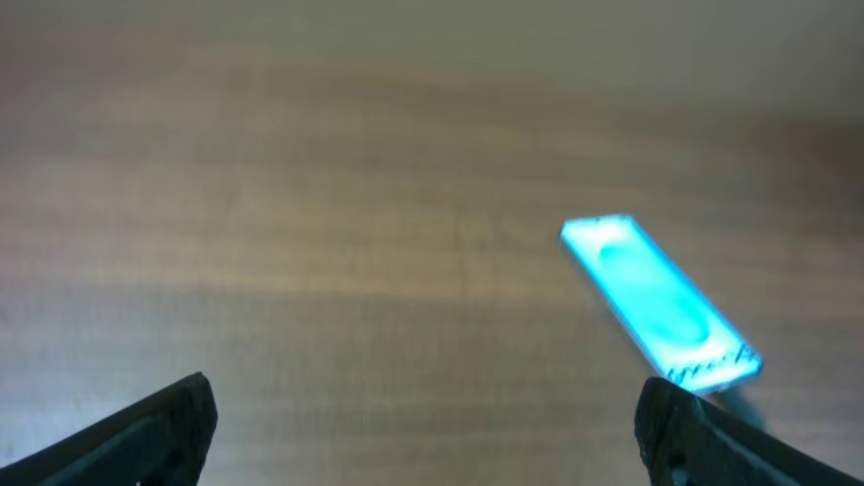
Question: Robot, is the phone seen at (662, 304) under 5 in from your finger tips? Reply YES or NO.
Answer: NO

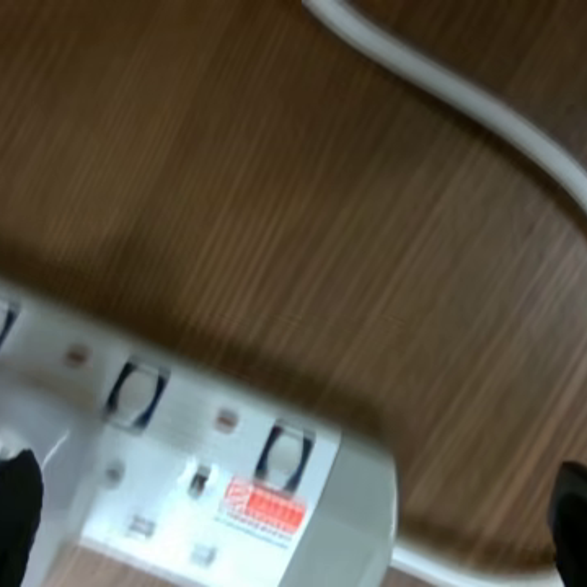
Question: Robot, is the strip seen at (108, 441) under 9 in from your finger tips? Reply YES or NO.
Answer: YES

